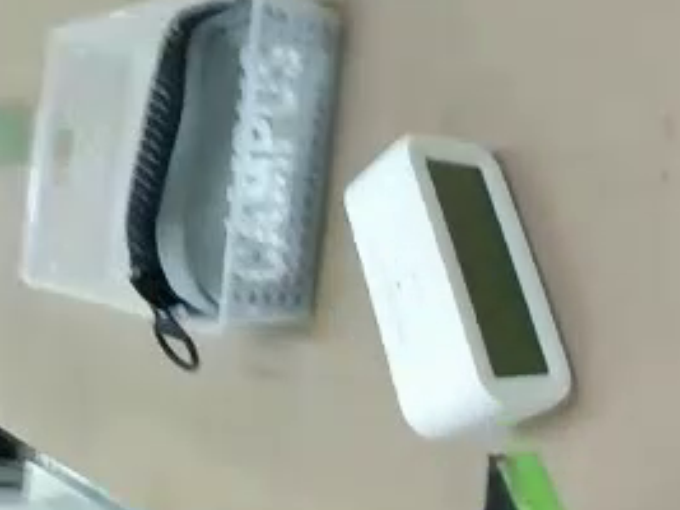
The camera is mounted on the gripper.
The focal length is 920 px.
[request] From the camera, how far is the spot at (597, 365)? I need it in mm.
[reply] 418
[request] Tell me the distance between the camera and the spot at (581, 348). I need it in mm.
[reply] 425
[request] Find out if the spot at (161, 228) is farther than 300 millimeters from the camera
Reply YES or NO.
[reply] YES
[request] Looking at this photo, what's the depth of the spot at (3, 103)? I need it in mm.
[reply] 976
[request] the depth at the spot at (34, 195)? I need it in mm.
[reply] 717
[request] How far is it from the spot at (581, 348) over to the spot at (627, 371)? I need it in mm.
[reply] 27
